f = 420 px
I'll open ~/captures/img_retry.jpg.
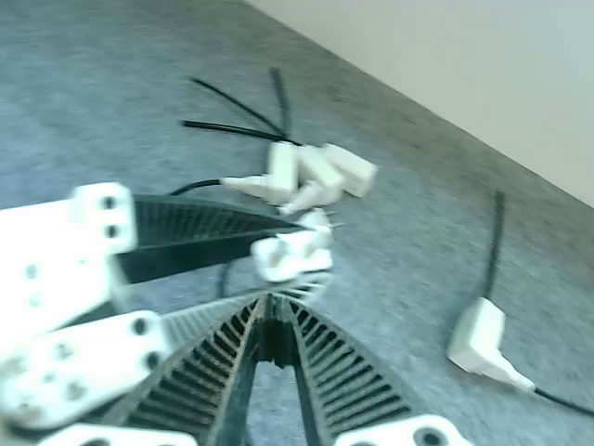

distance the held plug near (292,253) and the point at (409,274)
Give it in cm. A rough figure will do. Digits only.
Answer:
23
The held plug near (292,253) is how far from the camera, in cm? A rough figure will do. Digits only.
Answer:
14
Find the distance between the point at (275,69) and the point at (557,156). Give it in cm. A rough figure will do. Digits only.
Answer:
31
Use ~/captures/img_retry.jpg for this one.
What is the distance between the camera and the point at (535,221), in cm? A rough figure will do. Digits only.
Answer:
41
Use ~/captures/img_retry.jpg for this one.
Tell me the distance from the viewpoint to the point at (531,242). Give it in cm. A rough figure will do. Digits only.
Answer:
39
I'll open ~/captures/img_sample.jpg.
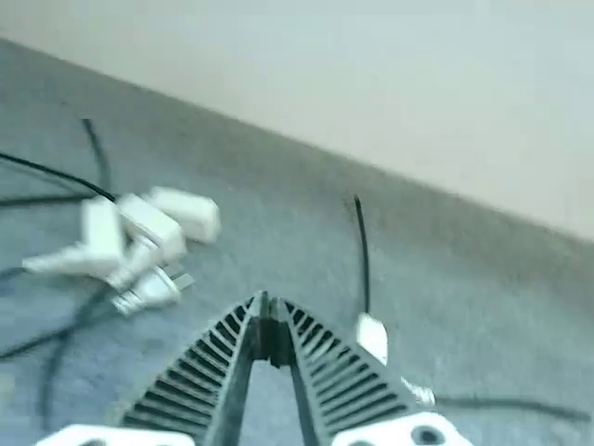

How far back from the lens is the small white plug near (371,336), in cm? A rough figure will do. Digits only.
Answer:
28
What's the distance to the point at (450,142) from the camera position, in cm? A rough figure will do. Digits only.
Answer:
41
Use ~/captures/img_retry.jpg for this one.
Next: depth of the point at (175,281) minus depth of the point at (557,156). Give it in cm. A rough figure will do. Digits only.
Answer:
-13
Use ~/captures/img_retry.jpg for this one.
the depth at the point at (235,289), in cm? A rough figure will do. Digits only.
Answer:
30
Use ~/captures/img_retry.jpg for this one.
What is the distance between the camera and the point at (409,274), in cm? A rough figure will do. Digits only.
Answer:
34
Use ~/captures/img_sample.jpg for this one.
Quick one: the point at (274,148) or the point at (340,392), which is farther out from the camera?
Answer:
point at (274,148)
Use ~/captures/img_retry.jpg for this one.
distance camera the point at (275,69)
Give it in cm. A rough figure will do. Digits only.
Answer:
45
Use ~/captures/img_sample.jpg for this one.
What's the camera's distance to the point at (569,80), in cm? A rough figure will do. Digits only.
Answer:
35
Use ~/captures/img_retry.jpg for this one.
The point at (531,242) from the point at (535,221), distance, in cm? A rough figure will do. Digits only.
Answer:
3
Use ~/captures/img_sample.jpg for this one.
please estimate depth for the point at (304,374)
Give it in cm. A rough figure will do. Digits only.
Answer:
9
